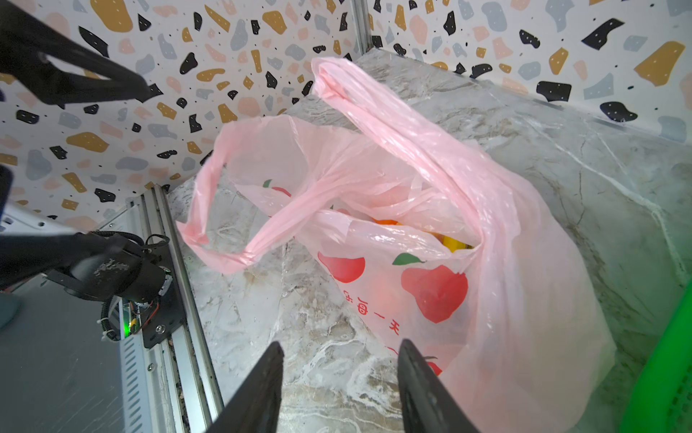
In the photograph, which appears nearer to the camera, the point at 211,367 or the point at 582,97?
the point at 211,367

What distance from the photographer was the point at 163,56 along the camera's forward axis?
528 mm

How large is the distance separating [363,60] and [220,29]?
1.245 ft

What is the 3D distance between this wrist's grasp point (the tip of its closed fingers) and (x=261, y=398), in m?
0.03

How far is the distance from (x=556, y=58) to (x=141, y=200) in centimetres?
94.9

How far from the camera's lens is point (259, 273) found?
1.375ft

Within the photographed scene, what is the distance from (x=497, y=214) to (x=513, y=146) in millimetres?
371

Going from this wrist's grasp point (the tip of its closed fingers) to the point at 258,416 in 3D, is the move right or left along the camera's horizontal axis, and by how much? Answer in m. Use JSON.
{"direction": "left", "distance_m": 0.022}

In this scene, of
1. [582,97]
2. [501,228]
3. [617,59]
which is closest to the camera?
[501,228]

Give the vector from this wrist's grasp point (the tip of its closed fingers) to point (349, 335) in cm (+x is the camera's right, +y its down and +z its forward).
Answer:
(1.3, 10.4, 23.5)

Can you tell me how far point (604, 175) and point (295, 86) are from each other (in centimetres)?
70.8

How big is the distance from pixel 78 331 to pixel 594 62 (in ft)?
3.31

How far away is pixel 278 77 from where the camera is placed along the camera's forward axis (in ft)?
2.24

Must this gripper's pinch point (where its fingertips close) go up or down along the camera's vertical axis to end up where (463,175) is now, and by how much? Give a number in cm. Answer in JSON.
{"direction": "up", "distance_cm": 7.1}

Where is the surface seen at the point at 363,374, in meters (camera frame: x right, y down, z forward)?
(0.029, 0.186, 0.301)

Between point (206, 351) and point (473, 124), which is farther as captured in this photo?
point (473, 124)

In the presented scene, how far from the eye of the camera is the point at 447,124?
1.597 ft

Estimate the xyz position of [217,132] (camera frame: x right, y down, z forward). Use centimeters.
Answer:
(-34.0, -21.1, 66.8)

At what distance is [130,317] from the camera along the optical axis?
0.44 m

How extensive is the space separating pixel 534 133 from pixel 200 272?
64.8 centimetres

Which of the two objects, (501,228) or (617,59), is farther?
(617,59)

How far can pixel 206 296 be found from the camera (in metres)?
0.42

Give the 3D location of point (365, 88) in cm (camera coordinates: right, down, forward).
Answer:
(1.6, -7.6, 15.6)

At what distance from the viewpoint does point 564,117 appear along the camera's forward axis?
42.5 centimetres

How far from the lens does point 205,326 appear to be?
0.39 meters

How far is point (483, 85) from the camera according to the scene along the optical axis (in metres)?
0.52

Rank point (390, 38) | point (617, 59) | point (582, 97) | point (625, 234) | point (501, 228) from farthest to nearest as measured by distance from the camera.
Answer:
point (390, 38) > point (582, 97) > point (617, 59) > point (625, 234) > point (501, 228)
